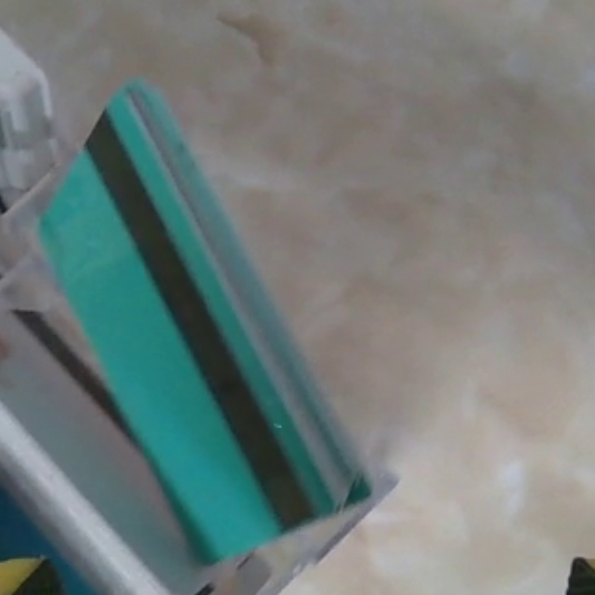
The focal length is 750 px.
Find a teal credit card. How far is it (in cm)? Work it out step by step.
Position in the image: (225, 411)
Edges: (83, 150), (289, 530)
Span in the image = sqrt((289 - 83)^2 + (530 - 150)^2) = 432 px
Actual span: about 8.3 cm
Depth = focal length * actual span / span in the image = 750 * 8.3 / 432 = 14.4 cm
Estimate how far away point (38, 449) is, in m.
0.150
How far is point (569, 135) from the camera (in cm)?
26.4
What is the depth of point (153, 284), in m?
0.143
